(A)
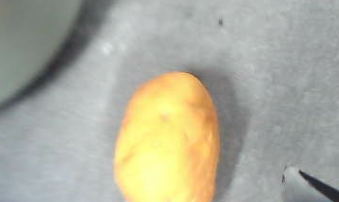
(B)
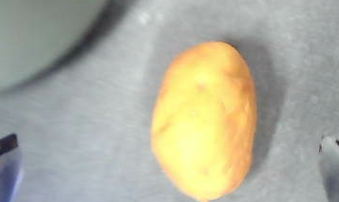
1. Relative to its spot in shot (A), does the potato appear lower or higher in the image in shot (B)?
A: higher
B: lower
A
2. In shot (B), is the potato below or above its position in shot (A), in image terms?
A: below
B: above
B
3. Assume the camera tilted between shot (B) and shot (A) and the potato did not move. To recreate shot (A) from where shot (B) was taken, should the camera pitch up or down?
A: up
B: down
A
